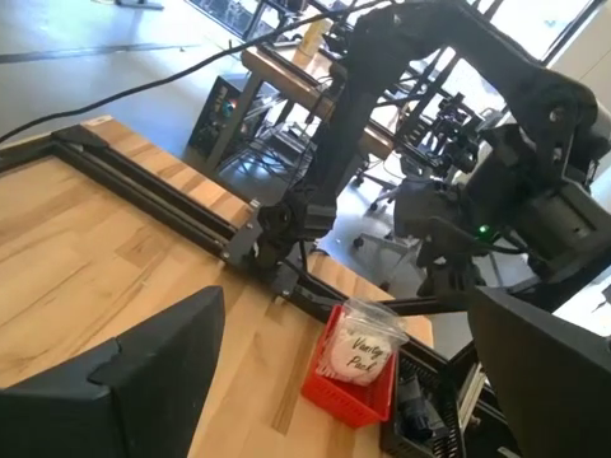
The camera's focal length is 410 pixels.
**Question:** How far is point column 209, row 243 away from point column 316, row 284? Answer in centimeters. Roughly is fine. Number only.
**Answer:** 19

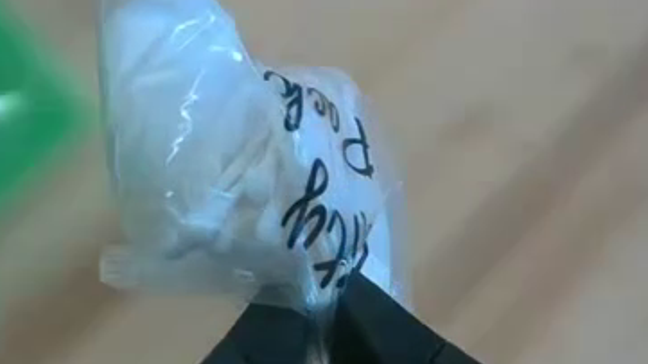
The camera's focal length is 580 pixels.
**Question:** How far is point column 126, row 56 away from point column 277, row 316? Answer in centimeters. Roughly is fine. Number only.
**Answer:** 5

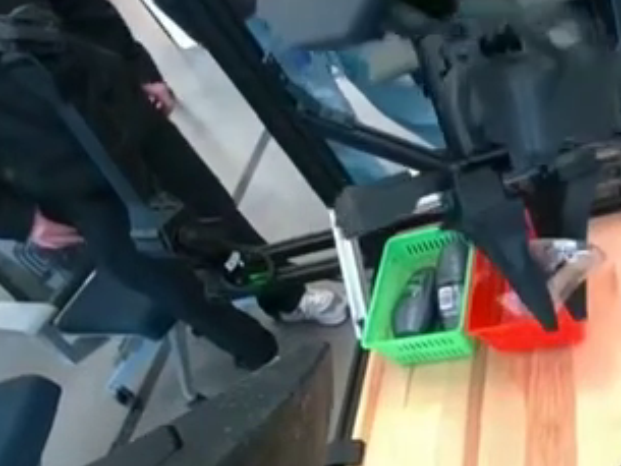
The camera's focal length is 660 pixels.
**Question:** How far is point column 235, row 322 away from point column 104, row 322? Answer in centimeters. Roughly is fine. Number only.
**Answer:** 36

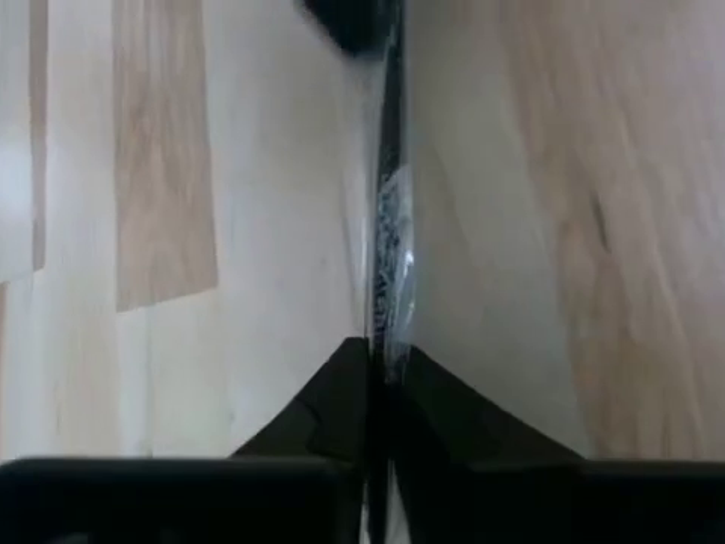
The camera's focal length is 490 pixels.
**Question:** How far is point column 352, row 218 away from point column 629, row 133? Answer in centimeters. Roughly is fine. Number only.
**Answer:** 6

